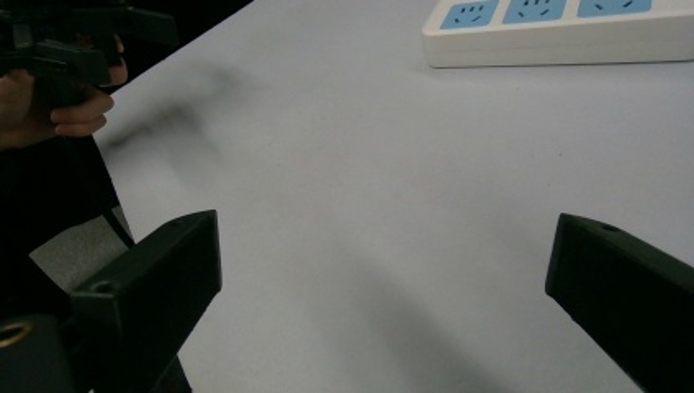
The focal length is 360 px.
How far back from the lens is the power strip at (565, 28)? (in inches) 8.3
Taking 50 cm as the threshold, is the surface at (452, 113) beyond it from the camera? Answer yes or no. No.
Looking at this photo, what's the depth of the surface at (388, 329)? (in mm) 164
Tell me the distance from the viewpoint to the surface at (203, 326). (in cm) 20.1
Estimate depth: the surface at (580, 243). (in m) 0.083
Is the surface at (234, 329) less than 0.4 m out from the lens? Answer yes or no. Yes.
